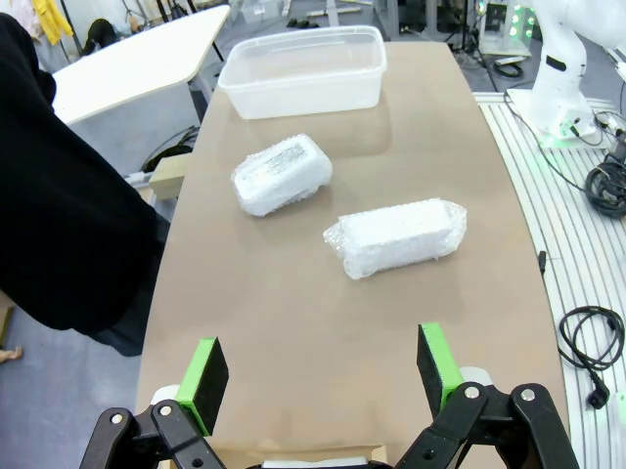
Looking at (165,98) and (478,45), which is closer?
(478,45)

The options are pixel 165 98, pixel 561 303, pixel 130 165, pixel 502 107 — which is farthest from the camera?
pixel 165 98

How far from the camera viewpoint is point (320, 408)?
40.8 cm

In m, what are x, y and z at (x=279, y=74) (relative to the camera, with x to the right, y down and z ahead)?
(-0.088, -0.396, 0.785)

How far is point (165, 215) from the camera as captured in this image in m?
1.732

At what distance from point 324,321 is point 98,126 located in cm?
295.1

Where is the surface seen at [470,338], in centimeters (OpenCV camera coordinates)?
(20.2, 12.8, 42.3)

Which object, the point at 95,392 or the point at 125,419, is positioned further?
the point at 95,392

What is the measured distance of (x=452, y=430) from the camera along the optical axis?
80mm

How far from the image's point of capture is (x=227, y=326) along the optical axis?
19.04 inches

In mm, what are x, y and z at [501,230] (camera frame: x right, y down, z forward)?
(285, -16, 497)

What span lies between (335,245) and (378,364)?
16.1cm

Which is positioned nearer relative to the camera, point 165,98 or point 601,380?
point 601,380

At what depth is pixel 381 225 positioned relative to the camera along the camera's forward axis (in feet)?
1.450

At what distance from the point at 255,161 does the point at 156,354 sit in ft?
1.117

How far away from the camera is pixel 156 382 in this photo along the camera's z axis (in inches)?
17.73

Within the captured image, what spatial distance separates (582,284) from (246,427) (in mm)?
641

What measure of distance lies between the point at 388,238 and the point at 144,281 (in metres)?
0.537

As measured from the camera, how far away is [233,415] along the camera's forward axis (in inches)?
16.39

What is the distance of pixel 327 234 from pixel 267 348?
0.173 m

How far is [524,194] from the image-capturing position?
0.675 meters

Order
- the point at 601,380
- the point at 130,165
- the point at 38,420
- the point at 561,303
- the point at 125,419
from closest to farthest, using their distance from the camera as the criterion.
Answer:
1. the point at 125,419
2. the point at 601,380
3. the point at 561,303
4. the point at 38,420
5. the point at 130,165

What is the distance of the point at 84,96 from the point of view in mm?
1023
